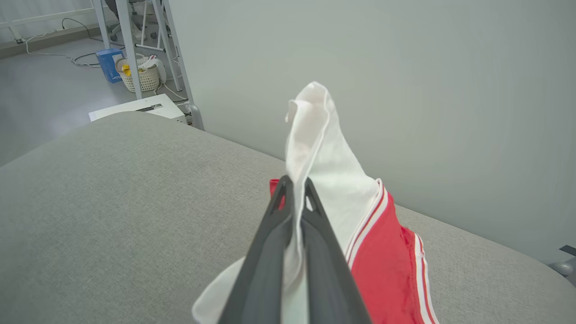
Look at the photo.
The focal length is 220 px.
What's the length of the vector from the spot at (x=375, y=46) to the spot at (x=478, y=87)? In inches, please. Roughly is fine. 7
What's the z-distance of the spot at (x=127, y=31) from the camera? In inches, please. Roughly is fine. 37
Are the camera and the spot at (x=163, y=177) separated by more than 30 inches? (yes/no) no
